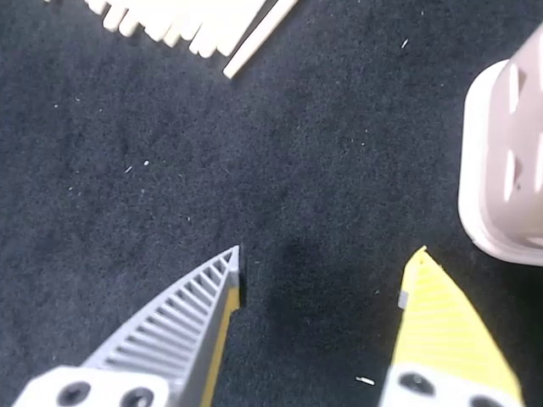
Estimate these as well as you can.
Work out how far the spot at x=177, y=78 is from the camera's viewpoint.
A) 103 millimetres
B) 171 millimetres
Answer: B
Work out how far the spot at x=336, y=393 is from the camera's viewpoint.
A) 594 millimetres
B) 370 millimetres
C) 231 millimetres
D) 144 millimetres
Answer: D
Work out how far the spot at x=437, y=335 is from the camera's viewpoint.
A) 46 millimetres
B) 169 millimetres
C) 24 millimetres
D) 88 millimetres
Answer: D
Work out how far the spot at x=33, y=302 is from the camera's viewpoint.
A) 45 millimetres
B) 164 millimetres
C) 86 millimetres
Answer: B
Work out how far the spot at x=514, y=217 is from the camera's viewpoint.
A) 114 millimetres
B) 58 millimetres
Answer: A
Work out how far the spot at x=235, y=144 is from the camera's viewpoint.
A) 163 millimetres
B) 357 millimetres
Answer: A
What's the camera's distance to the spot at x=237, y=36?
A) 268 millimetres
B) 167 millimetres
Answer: B
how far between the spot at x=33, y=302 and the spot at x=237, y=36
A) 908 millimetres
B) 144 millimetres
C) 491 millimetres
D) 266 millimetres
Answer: B
